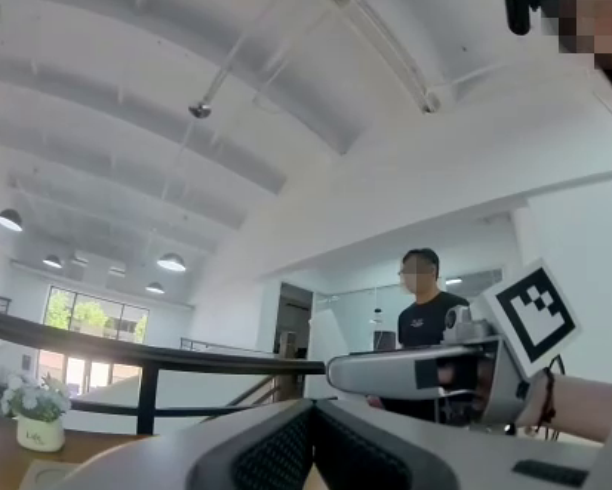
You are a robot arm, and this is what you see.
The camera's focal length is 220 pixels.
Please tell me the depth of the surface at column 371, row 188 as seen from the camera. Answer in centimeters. 240.5 cm
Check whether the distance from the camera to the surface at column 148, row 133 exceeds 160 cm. yep
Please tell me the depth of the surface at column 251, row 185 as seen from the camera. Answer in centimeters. 391.8 cm
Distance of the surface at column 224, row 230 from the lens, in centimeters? 490.8 cm
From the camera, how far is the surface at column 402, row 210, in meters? 2.010 m
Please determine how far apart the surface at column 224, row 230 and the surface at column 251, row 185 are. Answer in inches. 58.3 in
